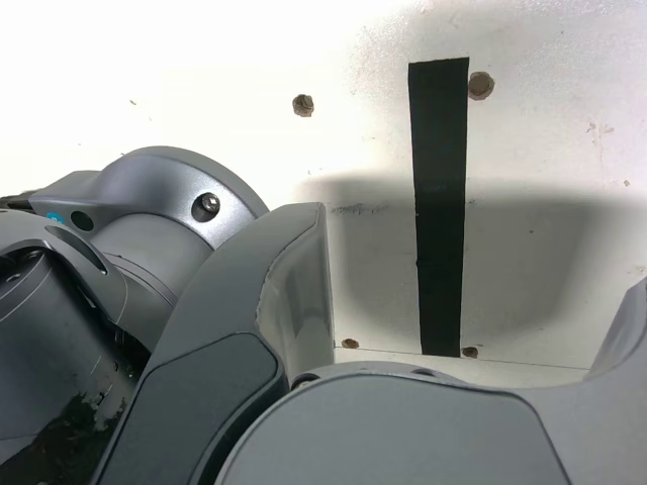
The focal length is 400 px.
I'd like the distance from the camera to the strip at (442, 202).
Approx. 16.3 centimeters.
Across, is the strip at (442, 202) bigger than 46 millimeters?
No.
